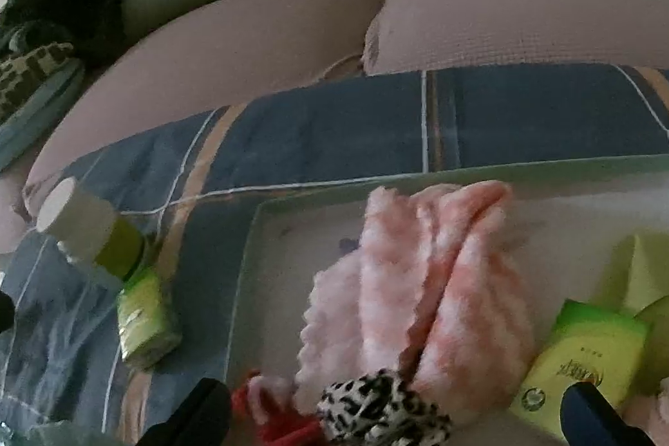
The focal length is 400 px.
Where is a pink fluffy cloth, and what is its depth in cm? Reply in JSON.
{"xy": [429, 301], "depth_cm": 16.8}
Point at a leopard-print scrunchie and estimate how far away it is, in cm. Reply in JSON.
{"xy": [390, 437], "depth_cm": 13.6}
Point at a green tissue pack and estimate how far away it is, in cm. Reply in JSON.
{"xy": [594, 345], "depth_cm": 15.0}
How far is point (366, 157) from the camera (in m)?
0.280
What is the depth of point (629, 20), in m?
0.344
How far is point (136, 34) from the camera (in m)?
0.753
